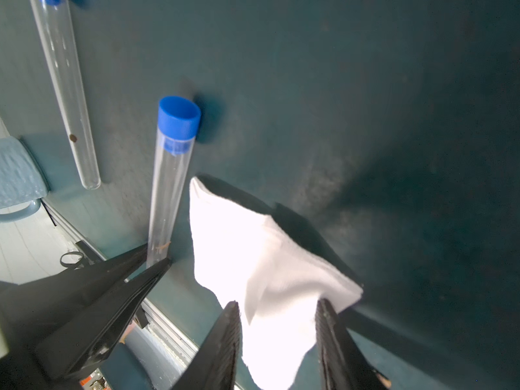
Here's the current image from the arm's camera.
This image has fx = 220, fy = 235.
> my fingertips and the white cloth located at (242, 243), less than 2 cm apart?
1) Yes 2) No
2) No
